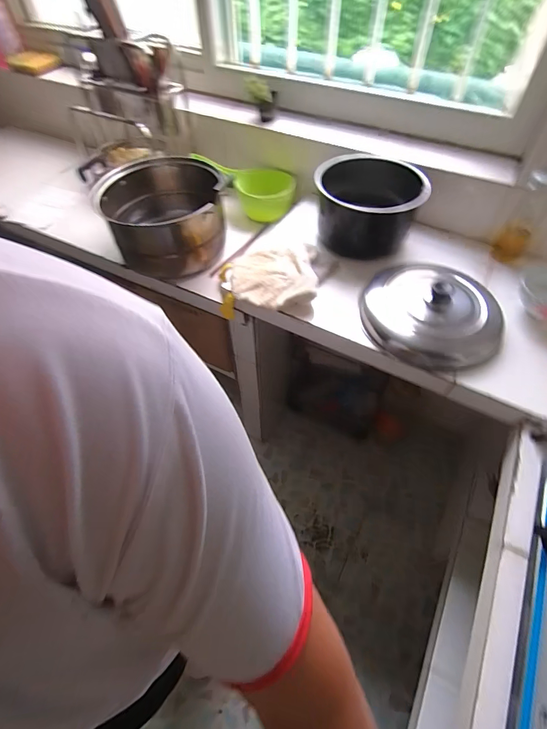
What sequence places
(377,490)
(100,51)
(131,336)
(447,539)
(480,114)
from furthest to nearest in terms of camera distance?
(377,490), (447,539), (100,51), (480,114), (131,336)

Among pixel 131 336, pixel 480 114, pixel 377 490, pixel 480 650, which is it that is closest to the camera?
pixel 131 336

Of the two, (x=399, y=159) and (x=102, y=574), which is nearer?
(x=102, y=574)

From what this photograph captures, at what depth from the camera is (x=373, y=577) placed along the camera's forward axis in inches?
46.59

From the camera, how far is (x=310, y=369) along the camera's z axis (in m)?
1.449

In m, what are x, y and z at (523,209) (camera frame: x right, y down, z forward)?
(0.537, -0.333, 0.784)

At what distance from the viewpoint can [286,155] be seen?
0.994 meters

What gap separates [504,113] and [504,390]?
0.614 m

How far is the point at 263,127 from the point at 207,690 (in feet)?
5.095

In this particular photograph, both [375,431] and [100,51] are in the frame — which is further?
[375,431]

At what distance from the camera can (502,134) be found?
0.813 meters

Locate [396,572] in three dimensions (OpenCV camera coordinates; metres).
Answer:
(0.395, 0.670, 1.175)

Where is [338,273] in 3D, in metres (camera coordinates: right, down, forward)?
(0.144, -0.202, 0.806)

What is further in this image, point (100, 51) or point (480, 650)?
point (100, 51)

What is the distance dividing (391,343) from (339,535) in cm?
80.5

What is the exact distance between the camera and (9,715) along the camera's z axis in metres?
0.193

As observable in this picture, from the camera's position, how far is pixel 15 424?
10.5 centimetres

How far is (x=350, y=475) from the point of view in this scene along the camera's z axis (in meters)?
1.342

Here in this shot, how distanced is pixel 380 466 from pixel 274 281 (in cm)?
87.0

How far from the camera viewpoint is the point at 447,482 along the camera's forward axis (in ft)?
4.254

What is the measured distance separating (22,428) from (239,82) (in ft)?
3.952

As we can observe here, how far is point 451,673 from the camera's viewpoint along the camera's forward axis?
690 mm

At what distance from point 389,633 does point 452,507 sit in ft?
1.429
